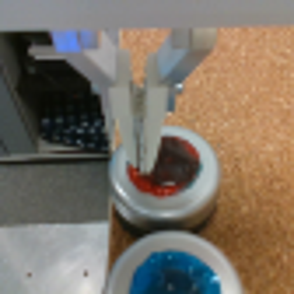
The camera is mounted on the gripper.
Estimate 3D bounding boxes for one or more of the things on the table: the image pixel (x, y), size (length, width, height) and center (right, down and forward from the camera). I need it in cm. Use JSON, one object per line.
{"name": "silver container with red", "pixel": [194, 201], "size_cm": [6.6, 5.7, 3.9], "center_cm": [1.3, 2.7, 23.0]}

